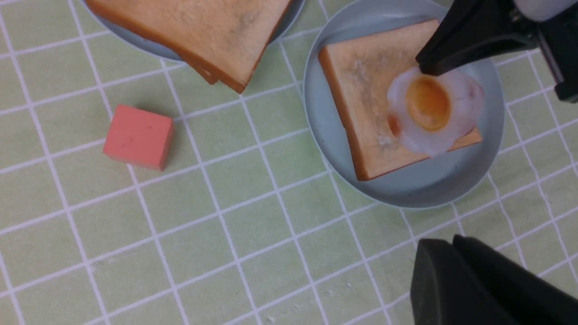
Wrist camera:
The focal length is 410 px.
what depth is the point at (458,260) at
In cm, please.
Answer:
10.1 centimeters, roughly.
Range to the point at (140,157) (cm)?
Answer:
Roughly 27.3 centimeters from the viewpoint.
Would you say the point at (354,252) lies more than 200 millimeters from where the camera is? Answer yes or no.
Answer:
Yes.
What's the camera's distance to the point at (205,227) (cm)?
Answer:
I'd say 31.0 centimeters.
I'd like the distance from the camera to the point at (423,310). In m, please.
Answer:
That's 0.107 meters.
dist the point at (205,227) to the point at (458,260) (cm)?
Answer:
Around 23.5 centimeters.
